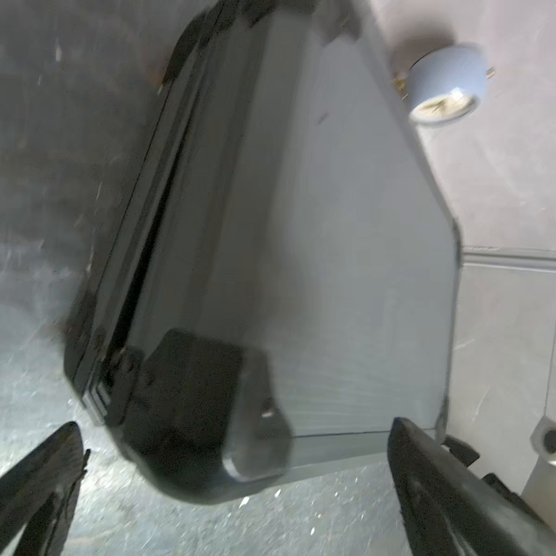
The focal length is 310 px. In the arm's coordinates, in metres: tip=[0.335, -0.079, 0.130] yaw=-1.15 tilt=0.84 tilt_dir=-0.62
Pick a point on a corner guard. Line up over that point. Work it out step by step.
Corner guard: pixel (192, 409)
Going straight down, the gripper lands at: (227, 439)
Error right in the picture ≈ -0.008 m
Error up in the picture ≈ 0.009 m
Picture right, in the arm's axes = (cos(yaw), sin(yaw)) = (cos(-1.15), sin(-1.15)) = (0.408, -0.913)
Picture up, in the arm's axes = (-sin(yaw), cos(yaw)) = (0.913, 0.408)
Move = error right × picture right + error up × picture up = -0.008 × (0.408, -0.913) + 0.009 × (0.913, 0.408) = (0.005, 0.011) m
Target = tip + move = (0.335, -0.079) + (0.005, 0.011) = (0.340, -0.068) m
Length of the move = √(0.005² + 0.011²) = 0.012 m
Lined up before moving (within 0.02 m)? 0.012 < 0.02, so yes
